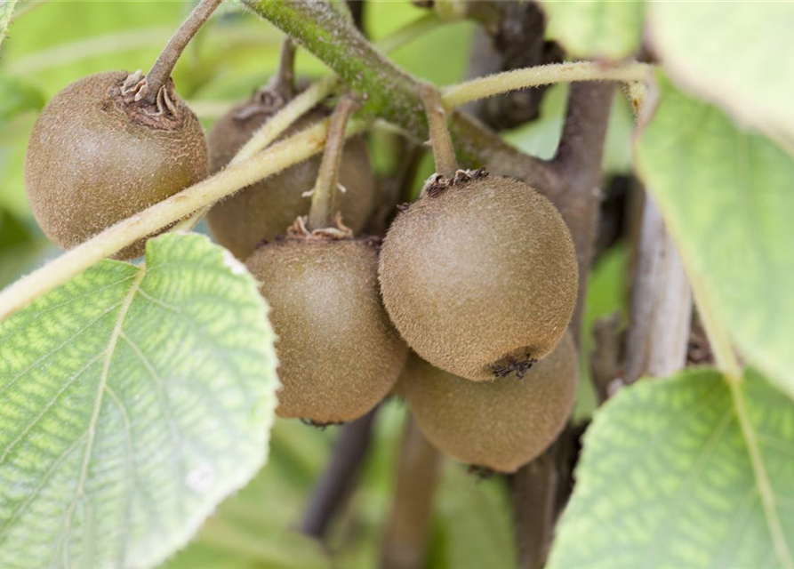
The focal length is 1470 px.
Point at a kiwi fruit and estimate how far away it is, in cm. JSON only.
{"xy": [480, 275], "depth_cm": 36.5}
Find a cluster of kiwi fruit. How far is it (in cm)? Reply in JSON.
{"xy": [332, 276], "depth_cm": 39.4}
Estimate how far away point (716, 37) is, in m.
0.295
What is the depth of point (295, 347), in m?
0.387
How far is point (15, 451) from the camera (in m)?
0.366
